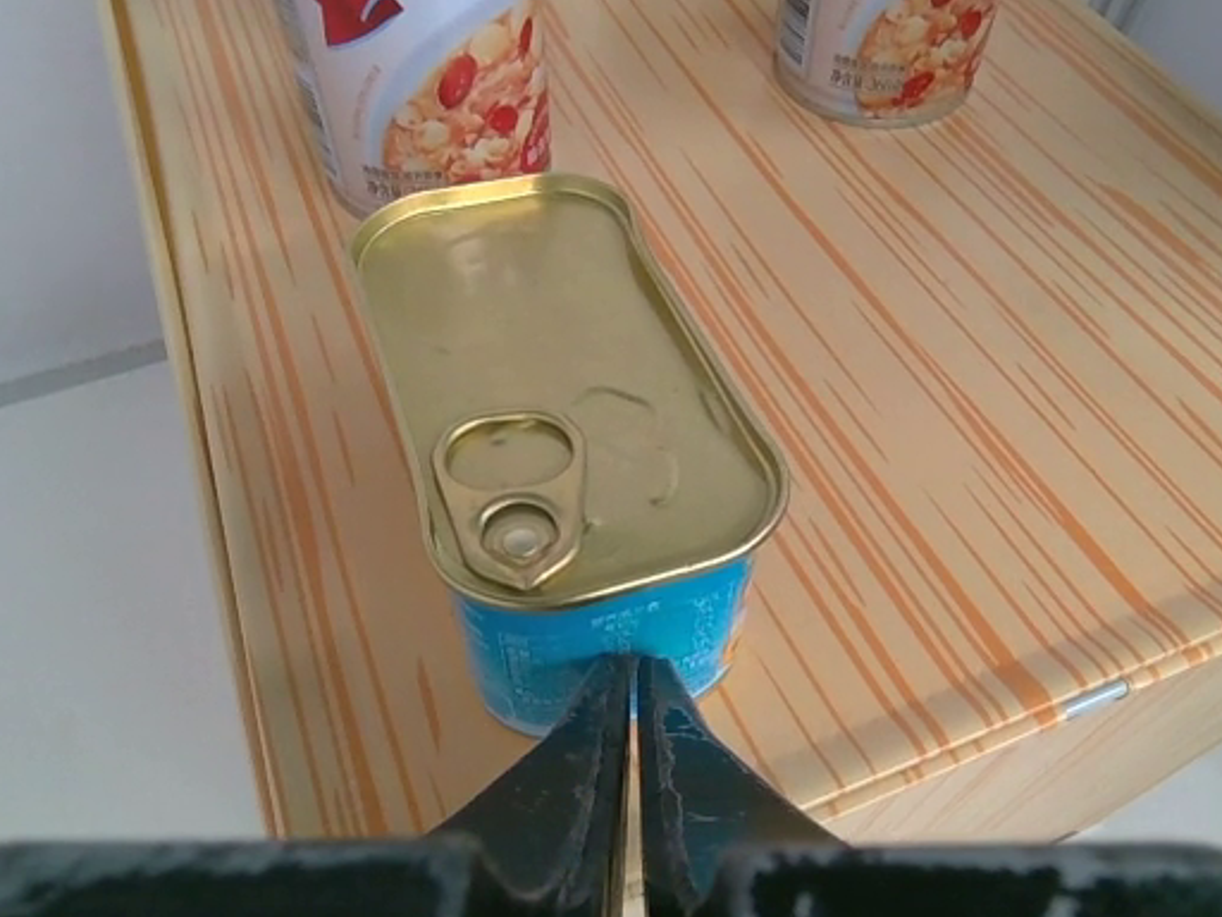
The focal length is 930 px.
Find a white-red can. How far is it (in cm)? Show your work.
Position in the image: (423, 84)
Opposite edges: (305, 103), (548, 89)
Size in the image = √((548 - 305)² + (103 - 89)²) = 243 px
Physical size ≈ 6.1 cm
Depth = focal length · physical size / size in the image = 930 · 6.1 / 243 = 23.3 cm
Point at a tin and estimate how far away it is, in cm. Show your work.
Position in the image: (602, 485)
Opposite edges: (414, 481), (738, 397)
Size in the image = √((738 - 414)² + (481 - 397)²) = 335 px
Physical size ≈ 5.1 cm
Depth = focal length · physical size / size in the image = 930 · 5.1 / 335 = 14.2 cm
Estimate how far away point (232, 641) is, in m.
0.176
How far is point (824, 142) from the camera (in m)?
0.277
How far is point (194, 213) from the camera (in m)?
0.244
